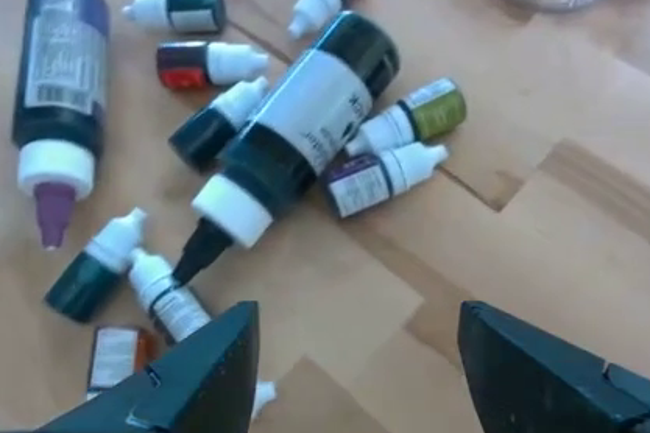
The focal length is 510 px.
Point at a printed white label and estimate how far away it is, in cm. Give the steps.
Pixel: (360, 190)
Edges: (336, 200), (385, 181)
Apparent size = sqrt((385 - 336)**2 + (200 - 181)**2) = 53 px
Real size ~ 1.9 cm
Depth = focal length * real size / apparent size = 510 * 1.9 / 53 = 18.3 cm
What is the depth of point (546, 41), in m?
0.217
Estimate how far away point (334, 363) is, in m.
0.182
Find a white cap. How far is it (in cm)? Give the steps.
Pixel: (225, 204)
Edges: (203, 186), (262, 232)
Apparent size = sqrt((262 - 203)**2 + (232 - 186)**2) = 75 px
Real size ~ 2.6 cm
Depth = focal length * real size / apparent size = 510 * 2.6 / 75 = 17.7 cm
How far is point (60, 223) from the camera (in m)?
0.195
